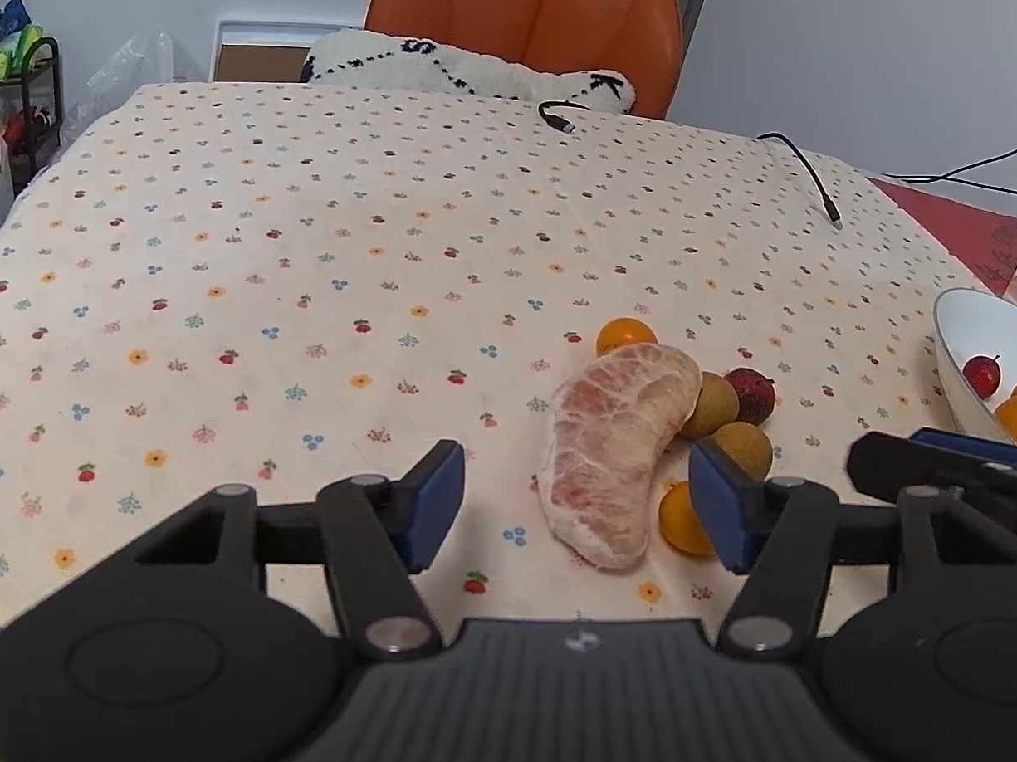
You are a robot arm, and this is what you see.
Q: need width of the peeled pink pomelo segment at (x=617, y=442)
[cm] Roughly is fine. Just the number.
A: 4
